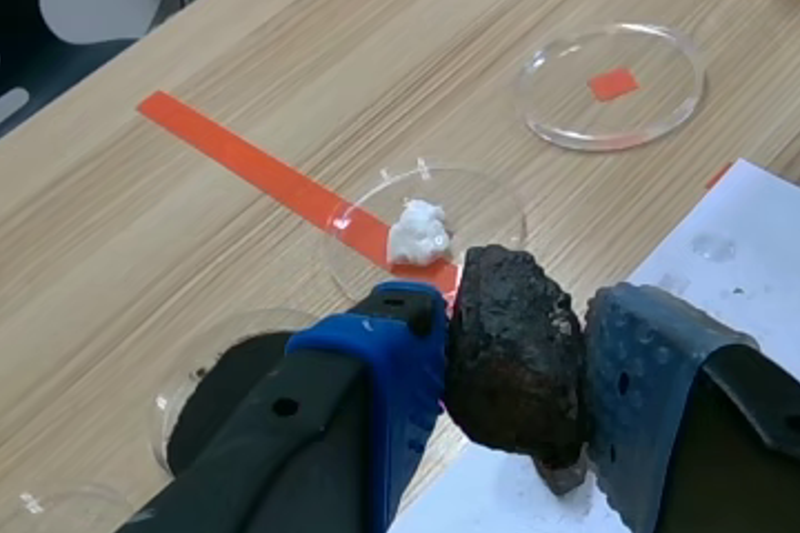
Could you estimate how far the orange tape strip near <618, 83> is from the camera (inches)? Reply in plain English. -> As far as I can tell, the orange tape strip near <618, 83> is 17.3 inches from the camera.
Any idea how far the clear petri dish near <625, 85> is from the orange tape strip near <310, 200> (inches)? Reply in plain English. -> The distance separating the clear petri dish near <625, 85> and the orange tape strip near <310, 200> is roughly 6.6 inches.
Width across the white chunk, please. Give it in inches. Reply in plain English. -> The real width of the white chunk is roughly 1.0 inches.
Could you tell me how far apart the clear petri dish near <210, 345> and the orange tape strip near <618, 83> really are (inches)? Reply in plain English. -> As the crow flies, the clear petri dish near <210, 345> to the orange tape strip near <618, 83> is 9.4 inches.
